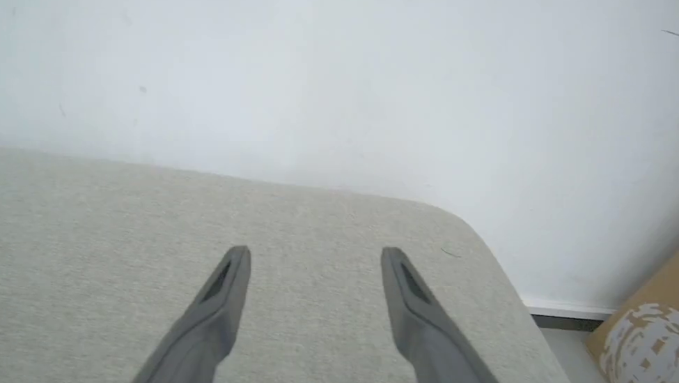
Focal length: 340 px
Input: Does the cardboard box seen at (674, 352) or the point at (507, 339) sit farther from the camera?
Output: The cardboard box seen at (674, 352)
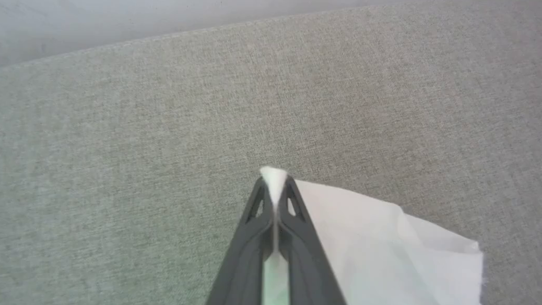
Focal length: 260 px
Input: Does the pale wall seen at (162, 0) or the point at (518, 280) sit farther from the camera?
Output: The pale wall seen at (162, 0)
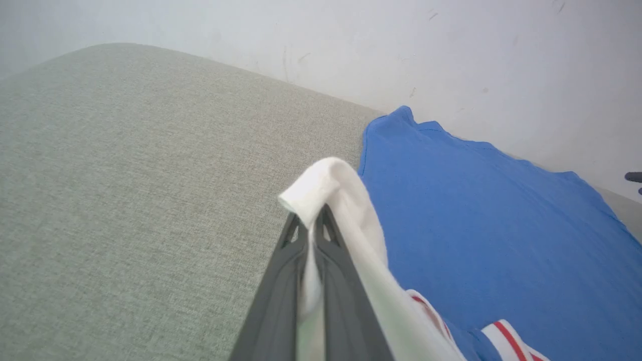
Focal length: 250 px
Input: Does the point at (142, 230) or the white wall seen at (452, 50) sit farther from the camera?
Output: The white wall seen at (452, 50)
